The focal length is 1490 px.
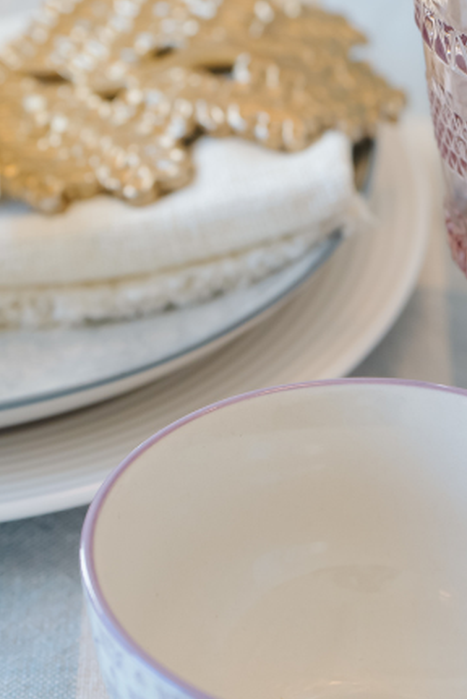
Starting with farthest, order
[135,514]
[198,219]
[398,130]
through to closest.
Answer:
[398,130] → [198,219] → [135,514]

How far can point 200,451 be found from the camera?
35 cm

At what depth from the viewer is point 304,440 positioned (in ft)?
1.20

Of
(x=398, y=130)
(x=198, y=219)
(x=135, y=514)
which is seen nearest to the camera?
(x=135, y=514)

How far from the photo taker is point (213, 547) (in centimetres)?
36

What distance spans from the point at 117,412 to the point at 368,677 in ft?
0.39

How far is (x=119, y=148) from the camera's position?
0.45 metres

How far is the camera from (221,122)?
1.49ft

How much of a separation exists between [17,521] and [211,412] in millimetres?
99

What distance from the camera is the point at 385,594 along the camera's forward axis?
371 millimetres

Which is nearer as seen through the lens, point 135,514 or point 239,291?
point 135,514

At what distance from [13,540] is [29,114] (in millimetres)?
133

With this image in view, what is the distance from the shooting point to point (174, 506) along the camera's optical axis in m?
0.35

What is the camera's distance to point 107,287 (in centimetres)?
44

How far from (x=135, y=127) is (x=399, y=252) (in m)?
0.10

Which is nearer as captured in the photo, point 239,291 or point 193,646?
point 193,646

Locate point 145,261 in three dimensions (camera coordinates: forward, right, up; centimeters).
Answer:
(43, -3, 3)

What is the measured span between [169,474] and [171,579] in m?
0.02

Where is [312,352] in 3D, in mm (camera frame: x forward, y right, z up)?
(450, 24, -1)

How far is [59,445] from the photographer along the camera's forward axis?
43cm

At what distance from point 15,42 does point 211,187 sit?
0.11m

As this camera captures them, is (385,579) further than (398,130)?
No

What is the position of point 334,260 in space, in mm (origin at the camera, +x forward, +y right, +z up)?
(487, 33, 29)
